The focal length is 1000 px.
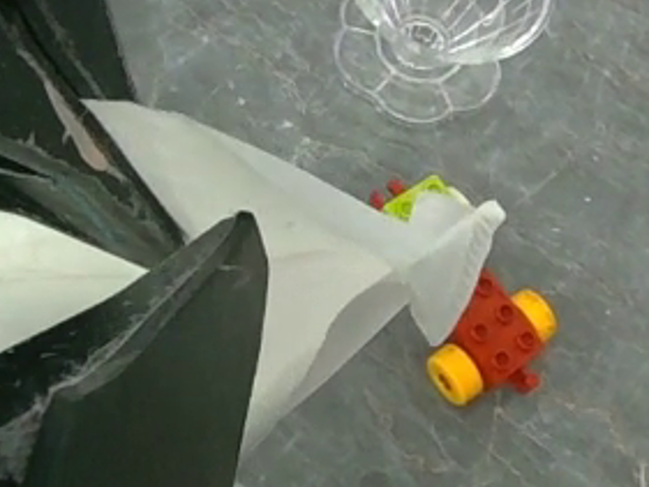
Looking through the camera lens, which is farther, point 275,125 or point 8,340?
point 275,125

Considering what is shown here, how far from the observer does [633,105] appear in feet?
1.820

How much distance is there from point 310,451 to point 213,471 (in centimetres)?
35.3

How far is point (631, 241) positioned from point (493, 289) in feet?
0.334

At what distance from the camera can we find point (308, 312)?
6.68 inches

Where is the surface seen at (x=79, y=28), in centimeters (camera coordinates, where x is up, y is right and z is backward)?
(3.2, -3.6, -15.2)

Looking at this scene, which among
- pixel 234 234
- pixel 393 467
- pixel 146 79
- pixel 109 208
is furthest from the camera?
pixel 146 79

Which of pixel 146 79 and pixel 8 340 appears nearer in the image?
pixel 8 340

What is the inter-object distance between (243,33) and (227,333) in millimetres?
427

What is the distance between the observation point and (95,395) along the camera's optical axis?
88 millimetres

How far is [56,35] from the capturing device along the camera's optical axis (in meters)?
0.148

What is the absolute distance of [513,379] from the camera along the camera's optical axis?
47.2 cm

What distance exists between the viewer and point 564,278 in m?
0.513

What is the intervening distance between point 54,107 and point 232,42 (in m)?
0.392

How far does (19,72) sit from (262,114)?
0.383 meters

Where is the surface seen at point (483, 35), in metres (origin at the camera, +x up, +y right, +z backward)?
(0.110, 0.085, -0.517)

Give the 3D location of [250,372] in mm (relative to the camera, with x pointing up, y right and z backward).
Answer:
(-17, -9, -141)

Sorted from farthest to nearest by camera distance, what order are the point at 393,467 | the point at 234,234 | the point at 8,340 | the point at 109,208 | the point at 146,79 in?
the point at 146,79, the point at 393,467, the point at 8,340, the point at 109,208, the point at 234,234

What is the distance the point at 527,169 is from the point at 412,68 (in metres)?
0.084

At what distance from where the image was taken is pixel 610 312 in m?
0.510

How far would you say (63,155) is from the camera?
157mm

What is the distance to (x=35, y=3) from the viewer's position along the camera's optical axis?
0.140 meters
